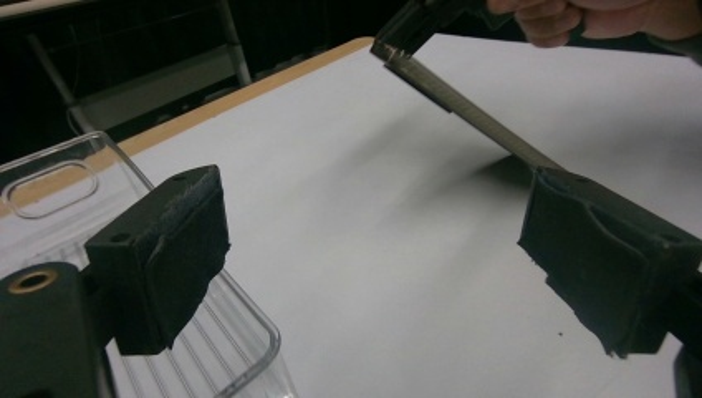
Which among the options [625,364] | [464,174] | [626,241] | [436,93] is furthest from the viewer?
[464,174]

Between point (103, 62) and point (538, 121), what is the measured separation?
1.98 metres

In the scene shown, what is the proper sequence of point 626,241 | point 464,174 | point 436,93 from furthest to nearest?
point 464,174 > point 436,93 > point 626,241

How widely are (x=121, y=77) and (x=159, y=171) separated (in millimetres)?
1779

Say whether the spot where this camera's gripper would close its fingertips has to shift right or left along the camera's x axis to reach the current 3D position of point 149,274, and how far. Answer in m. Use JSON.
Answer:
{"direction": "left", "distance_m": 0.047}

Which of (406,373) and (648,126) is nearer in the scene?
(406,373)

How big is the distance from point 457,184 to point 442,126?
3.89 inches

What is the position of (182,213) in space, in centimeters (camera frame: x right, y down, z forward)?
(-3.7, 0.3, 8.0)

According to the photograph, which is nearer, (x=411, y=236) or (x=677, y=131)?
(x=411, y=236)

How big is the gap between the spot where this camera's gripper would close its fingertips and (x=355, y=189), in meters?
0.20

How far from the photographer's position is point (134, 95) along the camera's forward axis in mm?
1564

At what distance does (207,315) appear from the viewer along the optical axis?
0.22 meters

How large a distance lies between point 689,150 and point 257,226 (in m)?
0.36

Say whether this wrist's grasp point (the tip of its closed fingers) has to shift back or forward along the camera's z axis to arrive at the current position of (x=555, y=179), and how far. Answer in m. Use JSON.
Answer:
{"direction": "back", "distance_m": 0.024}

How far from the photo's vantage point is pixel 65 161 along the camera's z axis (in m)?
0.27

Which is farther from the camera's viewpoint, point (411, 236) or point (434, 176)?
point (434, 176)

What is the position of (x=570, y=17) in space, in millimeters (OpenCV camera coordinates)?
(151, -125, 245)

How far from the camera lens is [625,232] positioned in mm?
70

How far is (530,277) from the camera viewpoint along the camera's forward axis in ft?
0.72

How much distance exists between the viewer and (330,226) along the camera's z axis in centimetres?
27.5

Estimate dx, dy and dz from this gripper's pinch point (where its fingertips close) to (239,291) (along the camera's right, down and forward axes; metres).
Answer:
(-0.054, 0.035, 0.032)

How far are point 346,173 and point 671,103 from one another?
335mm

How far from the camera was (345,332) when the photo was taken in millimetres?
206

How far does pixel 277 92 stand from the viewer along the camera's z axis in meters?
0.50

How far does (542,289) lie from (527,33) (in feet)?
0.60

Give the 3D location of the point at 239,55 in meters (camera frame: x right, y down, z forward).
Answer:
(-0.544, -0.702, 1.749)

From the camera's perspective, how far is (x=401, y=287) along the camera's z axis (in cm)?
22.5
